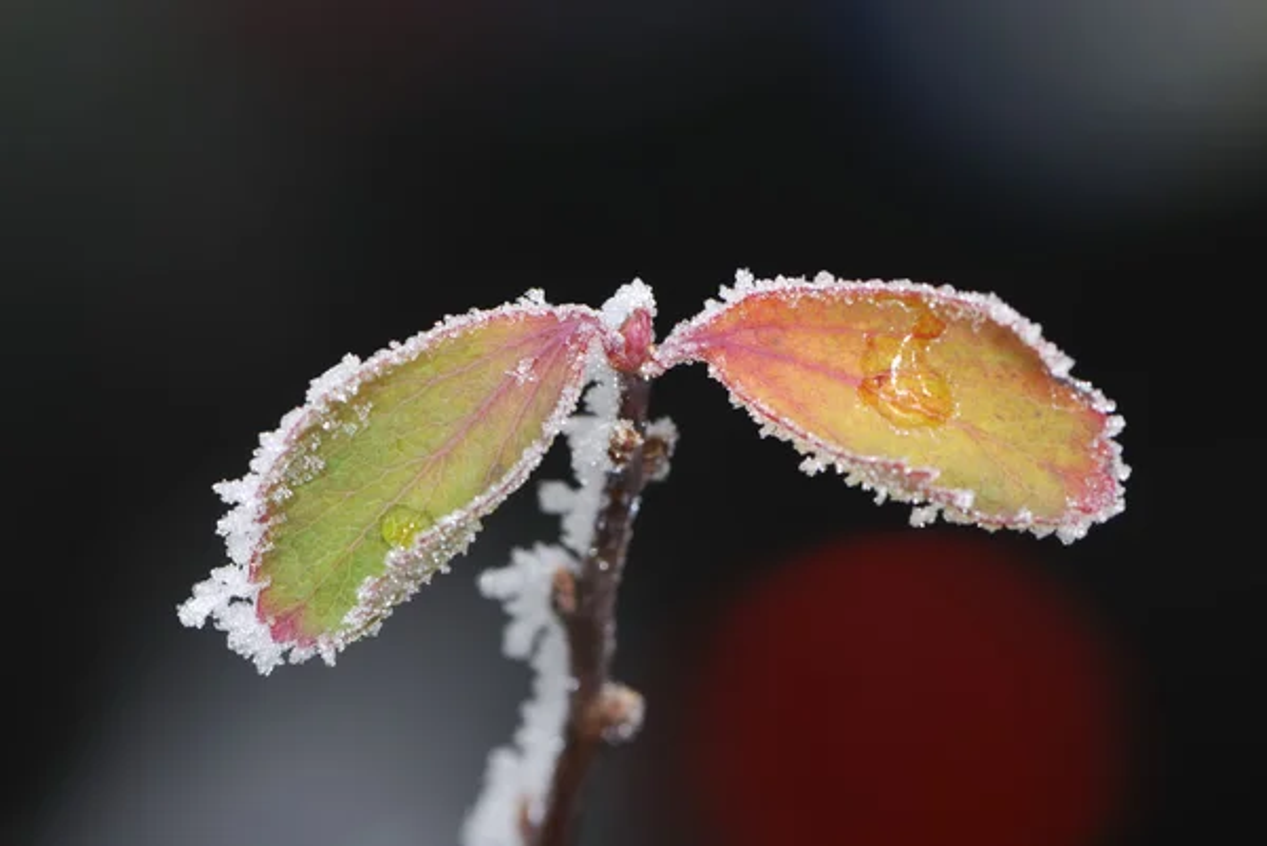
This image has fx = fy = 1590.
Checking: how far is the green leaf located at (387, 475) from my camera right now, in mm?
65 millimetres.
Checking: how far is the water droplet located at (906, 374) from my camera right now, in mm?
68 millimetres.
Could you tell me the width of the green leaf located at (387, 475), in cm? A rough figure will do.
1 centimetre.
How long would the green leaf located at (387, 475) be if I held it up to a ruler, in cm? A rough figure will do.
2 centimetres.
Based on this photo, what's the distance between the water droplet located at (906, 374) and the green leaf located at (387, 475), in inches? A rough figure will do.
1 inch.
